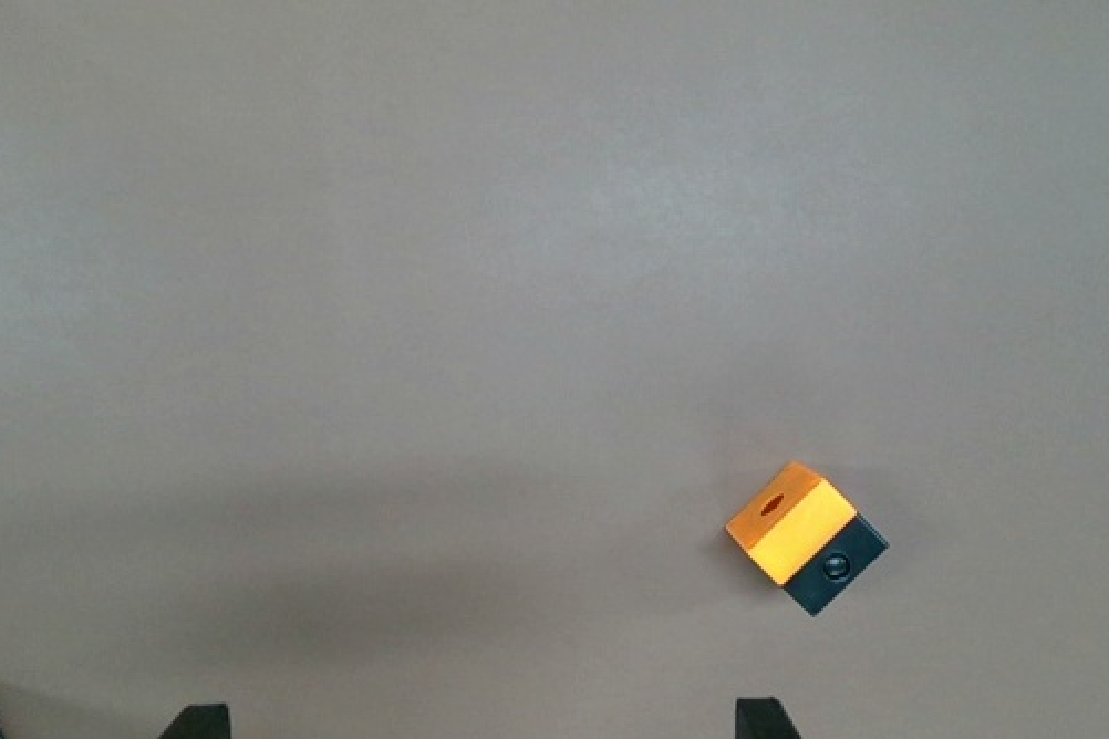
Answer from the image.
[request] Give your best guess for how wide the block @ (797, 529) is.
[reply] 8.7 cm
